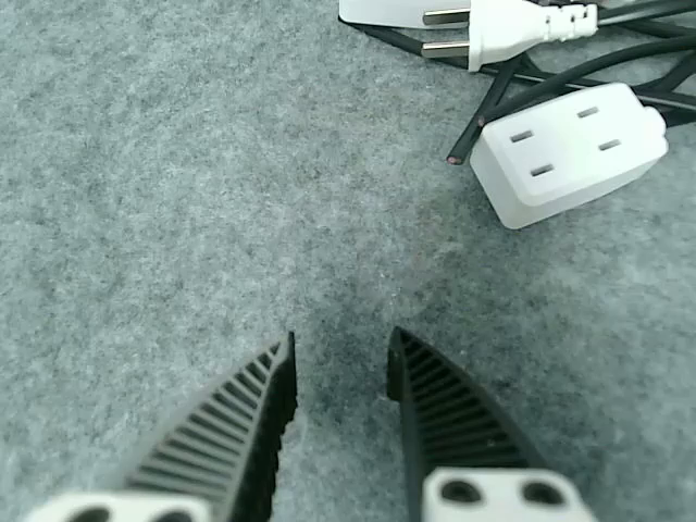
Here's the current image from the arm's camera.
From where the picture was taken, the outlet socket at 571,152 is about fourteen centimetres away.
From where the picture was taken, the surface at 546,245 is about sixteen centimetres away.
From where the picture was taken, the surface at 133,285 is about seventeen centimetres away.
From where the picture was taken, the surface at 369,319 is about sixteen centimetres away.
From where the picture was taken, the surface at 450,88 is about eighteen centimetres away.
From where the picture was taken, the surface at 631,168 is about fourteen centimetres away.
